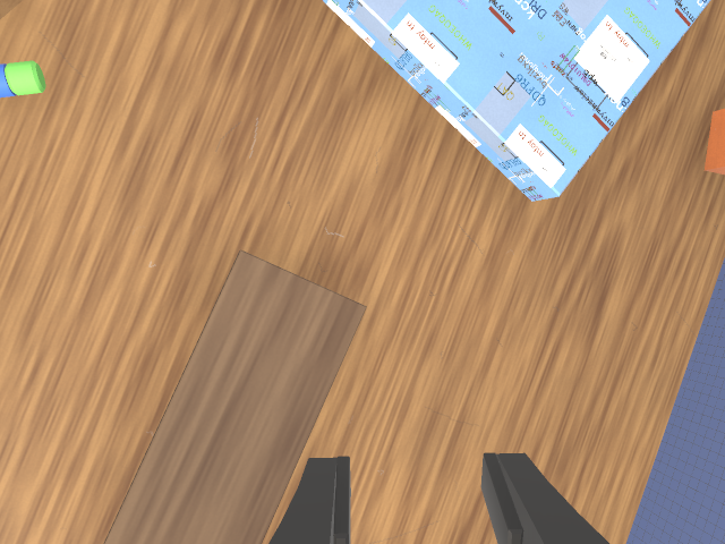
Q: At what distance from the camera does the spot at column 281, row 75 appear (centimetres)? Use a full sentence.
A: The spot at column 281, row 75 has a depth from the camera of 20.9 cm.
Q: Could you estimate how far the block at column 239, row 410 is from the camera (centimetres)? Use a full sentence.
A: From where the picture was taken, the block at column 239, row 410 is about 16.8 cm away.
Q: What's the distance from my viewpoint to the spot at column 489, row 358 (centimetres)? Use a full sentence.
A: The range from the camera to the spot at column 489, row 358 is 23.1 cm.
Q: At what distance from the camera does the spot at column 702, row 158 appear (centimetres)? Use a full sentence.
A: The spot at column 702, row 158 lies at roughly 25.2 cm from the camera.
Q: How far off is the spot at column 369, row 332 from whoever took this picture (centimetres)? Use a full sentence.
A: The spot at column 369, row 332 has a depth from the camera of 21.9 cm.
Q: I want to know how far the spot at column 715, row 60 is from the camera. Measure in centimetres. Use a full sentence.
A: The spot at column 715, row 60 sits 25.2 cm from the camera.
Q: What's the depth to the spot at column 719, row 409 (centimetres)? Use a full sentence.
A: The spot at column 719, row 409 appears at a camera distance of 47.6 cm.
Q: Depth estimate for the spot at column 438, row 337, please. Measure in centimetres. Use a full sentence.
A: Along the camera's viewing axis, the spot at column 438, row 337 is 22.6 cm out.
